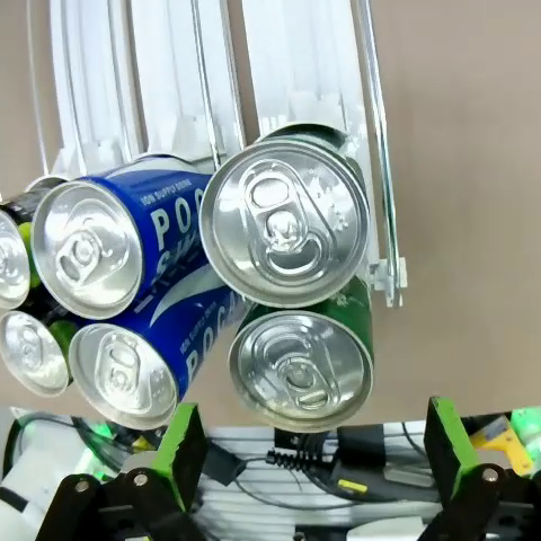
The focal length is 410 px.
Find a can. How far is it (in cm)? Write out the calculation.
Position in the image: (284, 228)
Edges: (259, 139), (313, 302)
Apparent size = sqrt((313 - 259)**2 + (302 - 139)**2) = 172 px
Physical size ~ 5.1 cm
Distance from the camera = focal length * physical size / apparent size = 410 * 5.1 / 172 = 12.2 cm
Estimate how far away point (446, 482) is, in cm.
10.2
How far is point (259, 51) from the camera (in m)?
0.217
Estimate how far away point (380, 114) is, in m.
0.232
